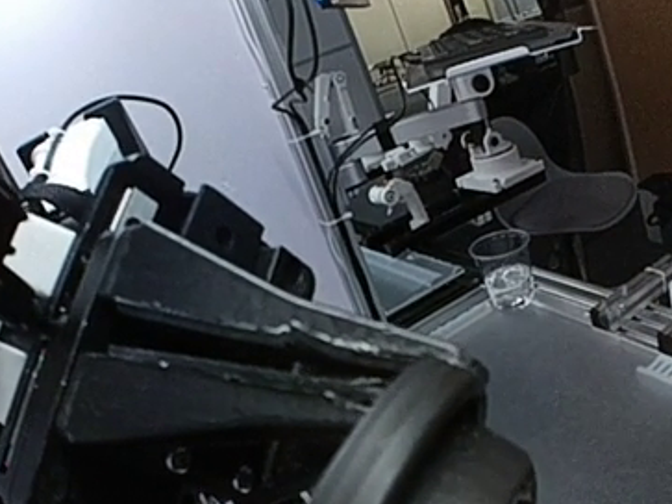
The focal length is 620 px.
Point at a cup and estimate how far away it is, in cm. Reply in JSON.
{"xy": [498, 252], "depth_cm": 87.8}
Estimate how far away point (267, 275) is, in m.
0.18
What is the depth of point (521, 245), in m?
0.85
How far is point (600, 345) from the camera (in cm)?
71.6
